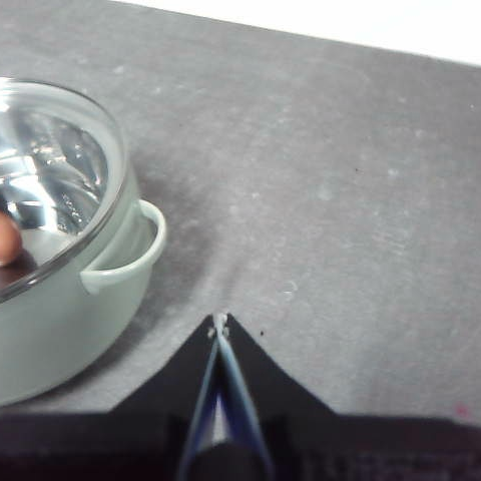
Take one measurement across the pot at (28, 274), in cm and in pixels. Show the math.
True size ≈ 25.0 cm
Edges: (28, 81), (28, 397)
Size in the image = 397 - 81 = 316 px
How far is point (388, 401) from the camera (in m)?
0.346
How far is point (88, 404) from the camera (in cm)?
35.2
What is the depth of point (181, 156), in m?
0.535
